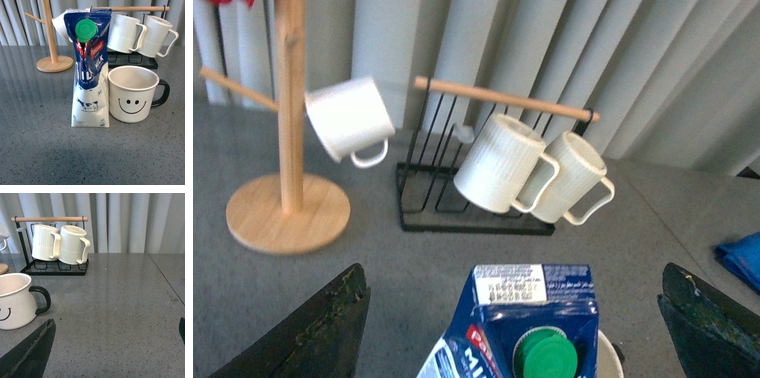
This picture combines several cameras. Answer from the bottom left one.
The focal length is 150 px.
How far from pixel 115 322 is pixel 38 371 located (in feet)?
0.831

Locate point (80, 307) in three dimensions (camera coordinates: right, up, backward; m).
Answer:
(-0.027, -0.054, -0.366)

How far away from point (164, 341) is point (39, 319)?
258 millimetres

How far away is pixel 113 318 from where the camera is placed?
33.2cm

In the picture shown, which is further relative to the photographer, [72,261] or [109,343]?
[72,261]

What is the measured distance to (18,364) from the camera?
6.5cm

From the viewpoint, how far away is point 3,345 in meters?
0.283

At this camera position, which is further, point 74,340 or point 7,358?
point 74,340

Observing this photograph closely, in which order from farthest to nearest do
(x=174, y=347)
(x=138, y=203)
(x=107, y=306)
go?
(x=138, y=203)
(x=107, y=306)
(x=174, y=347)

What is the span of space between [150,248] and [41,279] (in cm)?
51.7

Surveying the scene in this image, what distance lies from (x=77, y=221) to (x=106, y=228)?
23.5cm

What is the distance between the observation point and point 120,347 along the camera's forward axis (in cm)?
26.6

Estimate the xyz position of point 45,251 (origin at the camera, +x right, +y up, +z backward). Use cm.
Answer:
(-14.1, 10.2, -47.1)

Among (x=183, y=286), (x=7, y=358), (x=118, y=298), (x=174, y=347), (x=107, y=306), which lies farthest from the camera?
(x=183, y=286)

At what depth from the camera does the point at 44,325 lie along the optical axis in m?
0.092

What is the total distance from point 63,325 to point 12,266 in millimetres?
424

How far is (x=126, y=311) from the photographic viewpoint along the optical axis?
0.351m

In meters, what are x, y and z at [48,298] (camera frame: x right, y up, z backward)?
(-0.093, -0.026, -0.327)

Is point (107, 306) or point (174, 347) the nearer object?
point (174, 347)

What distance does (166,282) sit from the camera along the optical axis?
464mm

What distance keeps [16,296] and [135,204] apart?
59.3cm

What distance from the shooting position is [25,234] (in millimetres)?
519

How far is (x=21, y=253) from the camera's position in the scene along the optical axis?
762 millimetres
